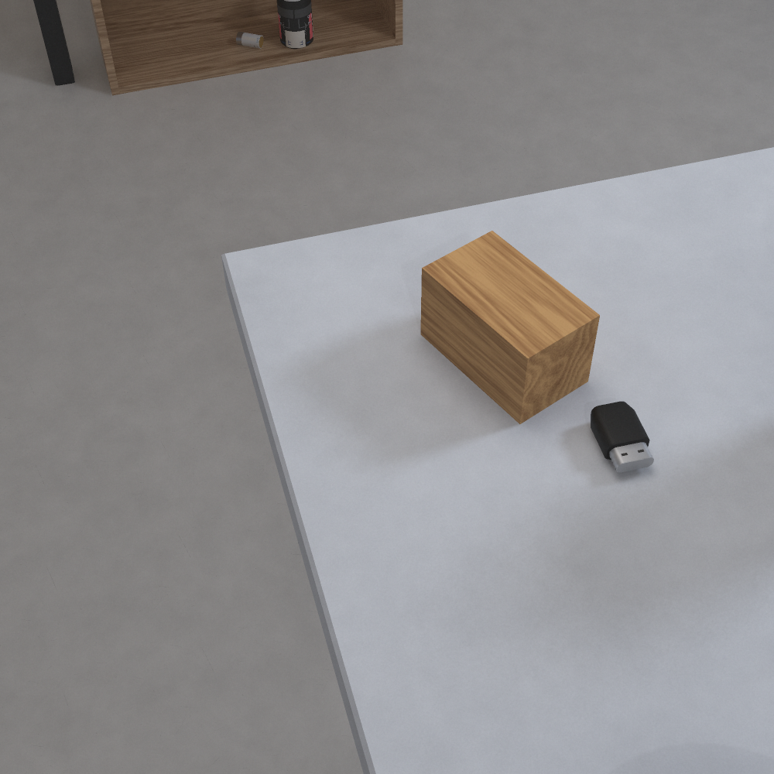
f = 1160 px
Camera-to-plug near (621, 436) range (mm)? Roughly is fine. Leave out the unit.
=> 529
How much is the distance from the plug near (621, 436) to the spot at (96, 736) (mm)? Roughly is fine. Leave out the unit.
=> 1050
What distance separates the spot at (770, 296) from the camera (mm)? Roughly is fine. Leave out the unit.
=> 606
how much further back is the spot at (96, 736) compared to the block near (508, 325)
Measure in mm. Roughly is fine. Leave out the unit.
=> 858
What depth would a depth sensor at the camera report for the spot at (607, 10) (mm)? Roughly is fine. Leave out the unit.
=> 2470
